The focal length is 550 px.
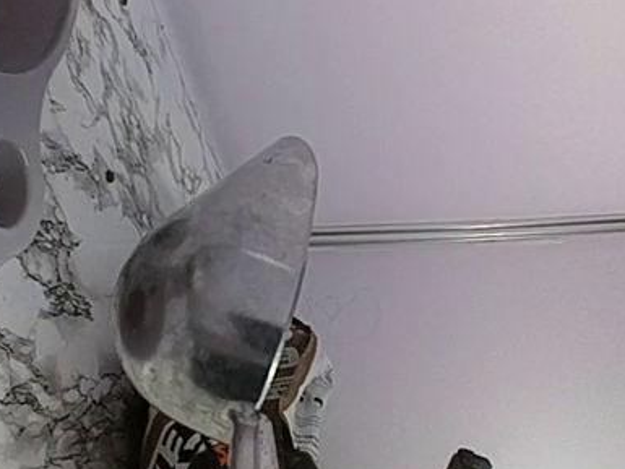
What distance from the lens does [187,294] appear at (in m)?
0.108

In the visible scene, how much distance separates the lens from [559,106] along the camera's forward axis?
736 millimetres

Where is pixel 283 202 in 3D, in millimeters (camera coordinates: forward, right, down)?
(128, -7, -8)

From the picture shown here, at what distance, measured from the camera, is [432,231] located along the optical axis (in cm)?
105.8

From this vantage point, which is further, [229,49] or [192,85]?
[192,85]

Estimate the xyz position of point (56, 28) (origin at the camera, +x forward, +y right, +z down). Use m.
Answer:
(0.225, -0.120, -0.097)

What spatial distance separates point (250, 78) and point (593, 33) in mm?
447

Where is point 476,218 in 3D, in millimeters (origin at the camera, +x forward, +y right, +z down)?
(1050, 323, -28)

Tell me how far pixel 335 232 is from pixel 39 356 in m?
0.802

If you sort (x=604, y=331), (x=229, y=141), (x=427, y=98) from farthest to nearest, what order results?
(x=604, y=331)
(x=229, y=141)
(x=427, y=98)

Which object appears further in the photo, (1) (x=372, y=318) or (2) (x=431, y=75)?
(1) (x=372, y=318)

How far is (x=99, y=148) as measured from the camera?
38.4 cm

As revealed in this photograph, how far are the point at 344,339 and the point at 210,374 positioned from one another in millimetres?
910

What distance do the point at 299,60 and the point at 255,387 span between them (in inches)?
23.24

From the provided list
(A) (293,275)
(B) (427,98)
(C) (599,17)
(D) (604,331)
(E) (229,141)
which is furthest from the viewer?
(D) (604,331)

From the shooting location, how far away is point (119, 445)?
15.65 inches

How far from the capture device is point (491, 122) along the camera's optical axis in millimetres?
773

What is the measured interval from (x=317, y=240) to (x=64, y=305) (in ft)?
2.501

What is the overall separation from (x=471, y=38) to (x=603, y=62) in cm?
20.8

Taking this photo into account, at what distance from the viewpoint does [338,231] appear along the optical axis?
1062 mm

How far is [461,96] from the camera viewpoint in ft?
2.349

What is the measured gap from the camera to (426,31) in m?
0.605
